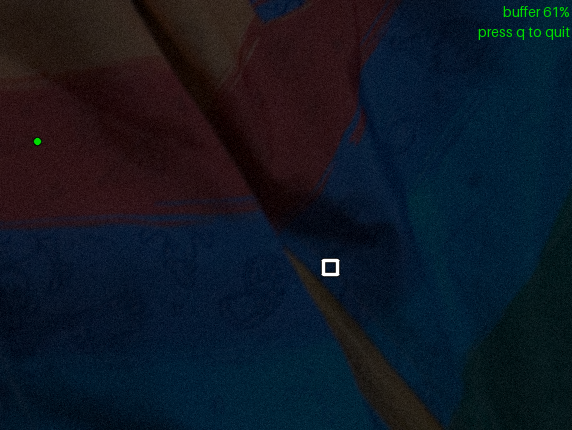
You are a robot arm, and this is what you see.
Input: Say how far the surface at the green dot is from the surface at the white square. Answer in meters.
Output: 0.135 m
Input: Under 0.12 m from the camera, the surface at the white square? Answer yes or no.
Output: No
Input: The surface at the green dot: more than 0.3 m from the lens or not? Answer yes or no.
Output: No
